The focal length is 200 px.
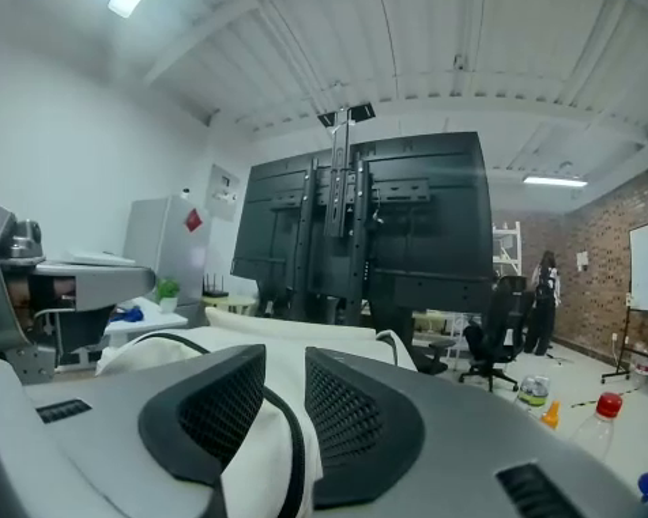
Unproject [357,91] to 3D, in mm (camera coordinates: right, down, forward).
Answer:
(423, -1774, 1833)

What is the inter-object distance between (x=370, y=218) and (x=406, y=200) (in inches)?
5.41

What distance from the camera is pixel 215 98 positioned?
72.09 inches

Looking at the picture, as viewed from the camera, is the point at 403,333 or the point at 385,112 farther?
the point at 385,112

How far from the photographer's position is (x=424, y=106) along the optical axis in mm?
1829

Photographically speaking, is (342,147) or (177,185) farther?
(177,185)

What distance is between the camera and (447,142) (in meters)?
0.740

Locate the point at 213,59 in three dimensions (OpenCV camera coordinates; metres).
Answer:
(-0.991, -1.944, 1.278)

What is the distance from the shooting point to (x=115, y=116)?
996mm

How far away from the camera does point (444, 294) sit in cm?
66.2

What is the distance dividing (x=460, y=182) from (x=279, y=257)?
829 mm

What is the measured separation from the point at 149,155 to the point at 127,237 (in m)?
0.846

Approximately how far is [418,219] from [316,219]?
15.68 inches

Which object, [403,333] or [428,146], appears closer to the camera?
[428,146]

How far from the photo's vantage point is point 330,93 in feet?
6.134

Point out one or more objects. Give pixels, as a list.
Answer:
- dark zipper band (296, 468)

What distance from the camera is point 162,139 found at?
150.6 cm

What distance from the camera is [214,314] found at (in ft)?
0.925
